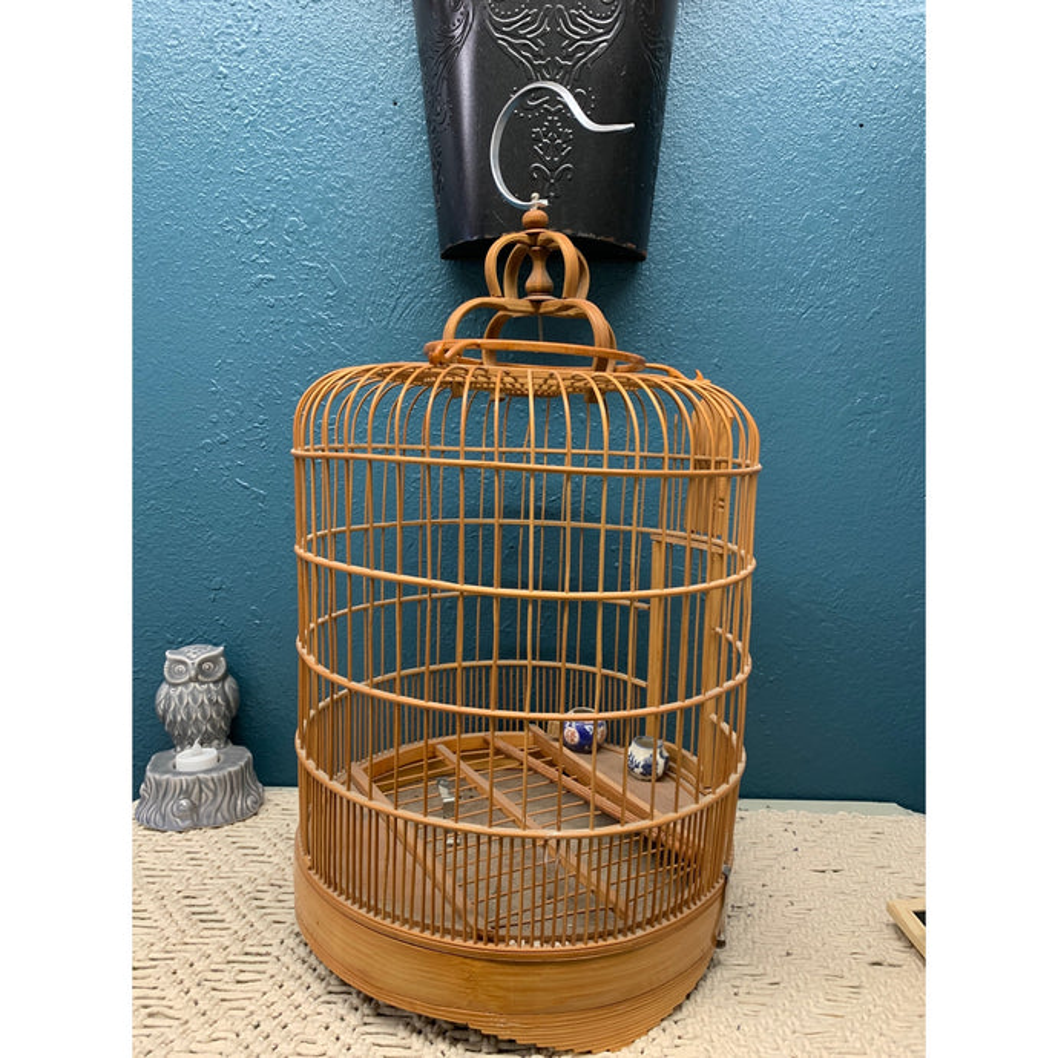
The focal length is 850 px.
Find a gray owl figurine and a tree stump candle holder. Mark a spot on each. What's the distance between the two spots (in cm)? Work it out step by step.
Gray owl figurine: pixel (197, 696), depth ≈ 67.5 cm
Tree stump candle holder: pixel (198, 749), depth ≈ 68.1 cm
Gap across the image ≈ 4.3 cm
Depth gap = 68.1 − 67.5 = 0.6 cm
Straight-line distance = √(gap across the image² + depth gap²) = √(4.3² + 0.6²) = 4.3 cm
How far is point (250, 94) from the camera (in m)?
0.667
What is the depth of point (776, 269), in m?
0.679
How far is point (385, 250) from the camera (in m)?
0.678
